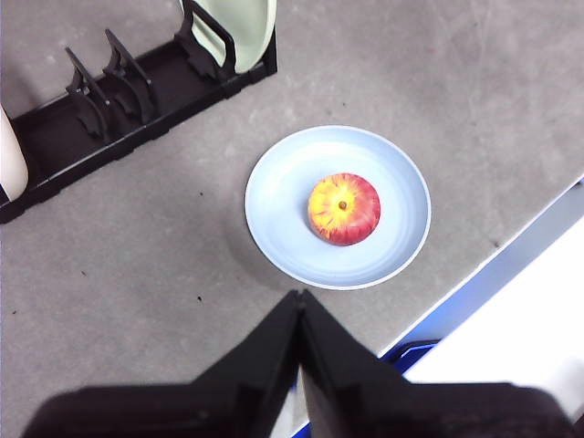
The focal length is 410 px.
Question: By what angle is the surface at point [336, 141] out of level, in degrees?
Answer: 27°

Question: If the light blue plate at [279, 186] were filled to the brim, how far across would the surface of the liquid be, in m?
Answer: 0.187 meters

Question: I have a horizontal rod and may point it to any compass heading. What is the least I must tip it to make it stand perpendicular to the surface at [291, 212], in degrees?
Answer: 88°

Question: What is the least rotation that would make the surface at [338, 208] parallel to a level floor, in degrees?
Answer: 25°

